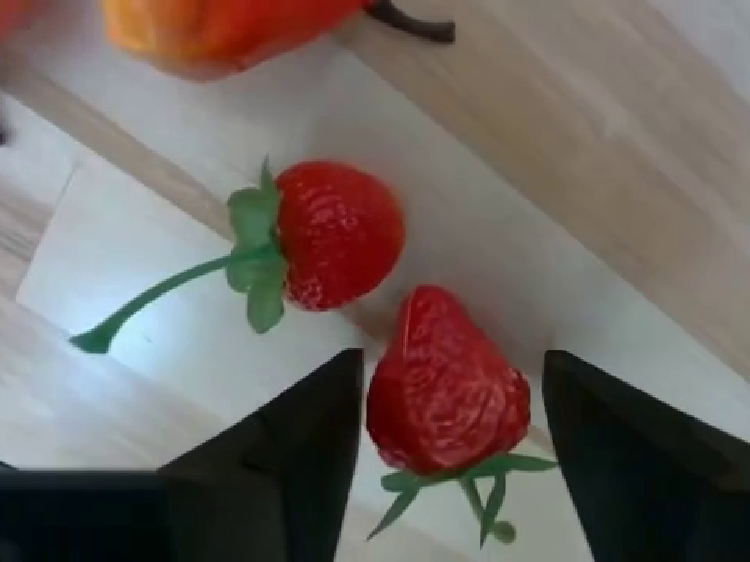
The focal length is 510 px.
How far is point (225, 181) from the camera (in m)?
0.096
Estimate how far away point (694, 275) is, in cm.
10.0
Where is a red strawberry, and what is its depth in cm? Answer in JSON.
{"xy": [444, 383], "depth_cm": 8.9}
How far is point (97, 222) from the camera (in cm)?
10.2
